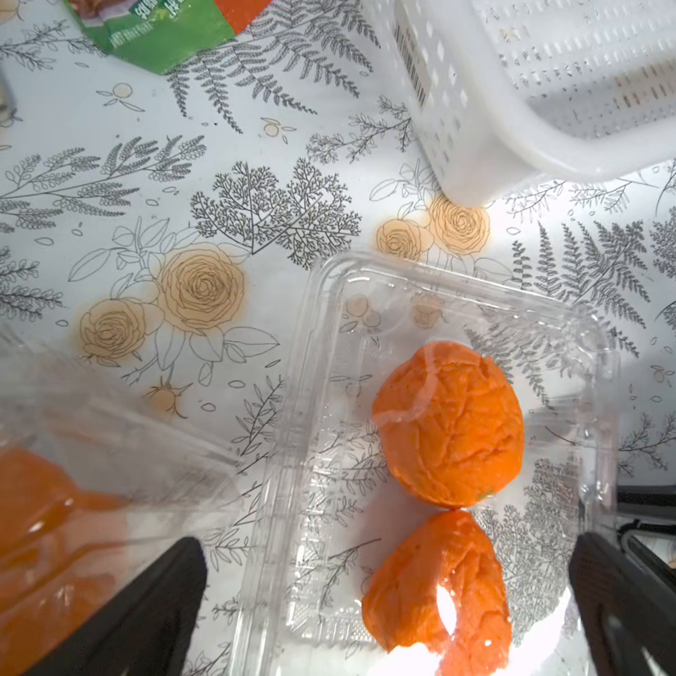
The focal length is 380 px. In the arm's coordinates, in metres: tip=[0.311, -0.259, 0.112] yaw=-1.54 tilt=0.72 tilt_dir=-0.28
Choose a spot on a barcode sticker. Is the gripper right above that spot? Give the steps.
Barcode sticker: at (402, 31)
Going straight down, the gripper lands at: (334, 489)
Gap right in the picture ≈ 0.020 m
Gap up in the picture ≈ 0.194 m
Picture right, in the arm's axes = (cos(yaw), sin(yaw)) = (cos(-1.54), sin(-1.54)) = (0.031, -1.000)
Picture up, in the arm's axes = (-sin(yaw), cos(yaw)) = (1.000, 0.031)
Move = gap right · picture right + gap up · picture up = 0.020 · (0.031, -1.000) + 0.194 · (1.000, 0.031) = (0.195, -0.014) m
Goal = tip + move = (0.311, -0.259) + (0.195, -0.014) = (0.506, -0.273) m
Length of the move = √(0.195² + (-0.014)²) = 0.196 m
Lined up (within 0.02 m)? 0.196 ≥ 0.02, so no
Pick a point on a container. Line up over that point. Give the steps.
Container: at (338, 510)
Going straight down, the gripper lands at: (334, 489)
Gap right in the picture ≈ 0.003 m
Gap up in the picture ≈ -0.009 m
Picture right, in the arm's axes = (cos(yaw), sin(yaw)) = (cos(-1.54), sin(-1.54)) = (0.031, -1.000)
Picture up, in the arm's axes = (-sin(yaw), cos(yaw)) = (1.000, 0.031)
Move = gap right · picture right + gap up · picture up = 0.003 · (0.031, -1.000) + (-0.009) · (1.000, 0.031) = (-0.009, -0.003) m
Goal = tip + move = (0.311, -0.259) + (-0.009, -0.003) = (0.302, -0.262) m
Length of the move = √((-0.009)² + (-0.003)²) = 0.009 m
Lined up before moving (within 0.02 m)? 0.009 < 0.02, so yes
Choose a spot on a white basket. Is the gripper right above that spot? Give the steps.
White basket: at (575, 90)
Going straight down, the gripper lands at: (334, 489)
Gap right in the picture ≈ 0.159 m
Gap up in the picture ≈ 0.237 m
Picture right, in the arm's axes = (cos(yaw), sin(yaw)) = (cos(-1.54), sin(-1.54)) = (0.031, -1.000)
Picture up, in the arm's axes = (-sin(yaw), cos(yaw)) = (1.000, 0.031)
Move = gap right · picture right + gap up · picture up = 0.159 · (0.031, -1.000) + 0.237 · (1.000, 0.031) = (0.242, -0.152) m
Goal = tip + move = (0.311, -0.259) + (0.242, -0.152) = (0.553, -0.411) m
Length of the move = √(0.242² + (-0.152)²) = 0.286 m
Lined up (within 0.02 m)? 0.286 ≥ 0.02, so no
